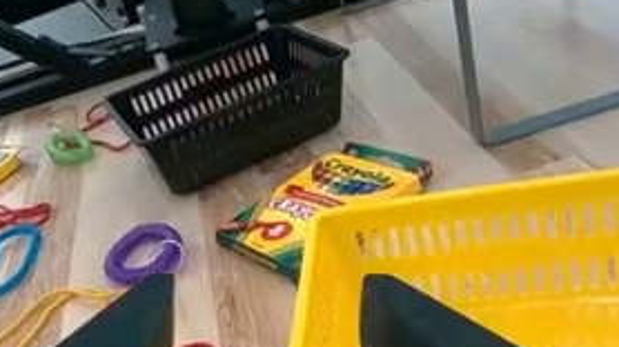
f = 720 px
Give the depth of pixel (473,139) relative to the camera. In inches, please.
About 18.4 inches.
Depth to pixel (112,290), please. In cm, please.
About 40.8 centimetres.
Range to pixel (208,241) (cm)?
About 43.1 centimetres.
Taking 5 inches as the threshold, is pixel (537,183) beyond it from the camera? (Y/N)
Y.
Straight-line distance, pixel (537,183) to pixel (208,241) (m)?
About 0.199 metres.
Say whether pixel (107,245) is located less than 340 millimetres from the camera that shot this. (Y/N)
N.
